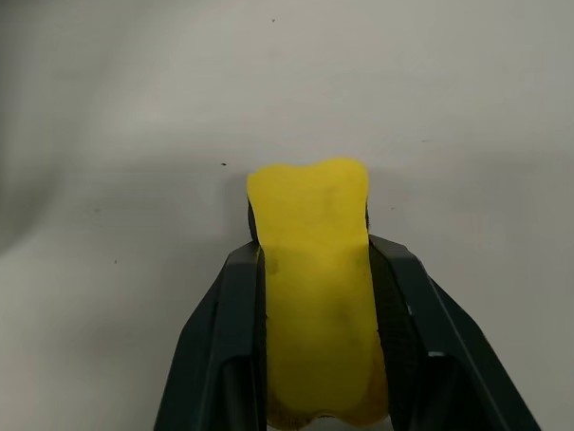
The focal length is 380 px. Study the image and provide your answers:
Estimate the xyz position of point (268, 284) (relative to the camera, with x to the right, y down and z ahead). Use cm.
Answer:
(-0.5, 1.6, 8.9)

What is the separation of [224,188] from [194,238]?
0.062 feet

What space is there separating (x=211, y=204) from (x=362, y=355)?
2.48 inches

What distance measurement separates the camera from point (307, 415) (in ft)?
0.258

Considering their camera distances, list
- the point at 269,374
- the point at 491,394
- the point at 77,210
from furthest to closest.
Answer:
the point at 77,210 → the point at 269,374 → the point at 491,394

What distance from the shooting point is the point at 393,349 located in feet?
0.243

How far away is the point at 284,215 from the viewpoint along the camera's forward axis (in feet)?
0.318

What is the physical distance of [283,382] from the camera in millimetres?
80

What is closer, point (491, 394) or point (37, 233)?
point (491, 394)

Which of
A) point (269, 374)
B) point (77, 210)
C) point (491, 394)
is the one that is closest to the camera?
point (491, 394)

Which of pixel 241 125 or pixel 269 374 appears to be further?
pixel 241 125

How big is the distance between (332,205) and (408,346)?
0.138ft

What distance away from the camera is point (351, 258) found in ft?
0.297

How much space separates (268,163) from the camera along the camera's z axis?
0.123 meters

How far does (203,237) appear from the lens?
0.112 m

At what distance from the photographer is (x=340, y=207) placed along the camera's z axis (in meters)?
0.098

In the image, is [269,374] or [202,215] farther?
[202,215]

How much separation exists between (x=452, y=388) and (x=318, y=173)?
0.062 metres

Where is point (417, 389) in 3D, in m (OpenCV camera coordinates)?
(0.023, 0.030, 0.065)

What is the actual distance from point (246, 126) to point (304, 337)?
2.96 inches

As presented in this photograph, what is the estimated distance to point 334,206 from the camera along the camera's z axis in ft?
0.321

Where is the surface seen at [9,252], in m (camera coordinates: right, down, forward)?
(-0.080, 0.011, 0.105)

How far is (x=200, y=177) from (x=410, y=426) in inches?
3.46
